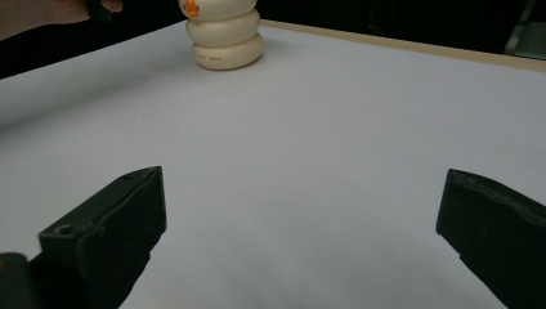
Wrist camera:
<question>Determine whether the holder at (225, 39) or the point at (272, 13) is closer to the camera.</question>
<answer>The holder at (225, 39), by the look of it.</answer>
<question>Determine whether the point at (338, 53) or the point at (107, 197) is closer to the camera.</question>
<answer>The point at (107, 197), by the look of it.</answer>
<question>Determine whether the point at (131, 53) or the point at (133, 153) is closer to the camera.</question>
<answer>The point at (133, 153), by the look of it.</answer>
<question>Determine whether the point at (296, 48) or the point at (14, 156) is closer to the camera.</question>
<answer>The point at (14, 156), by the look of it.</answer>
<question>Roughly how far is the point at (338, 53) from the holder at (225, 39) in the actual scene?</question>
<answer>Roughly 15.8 cm.</answer>
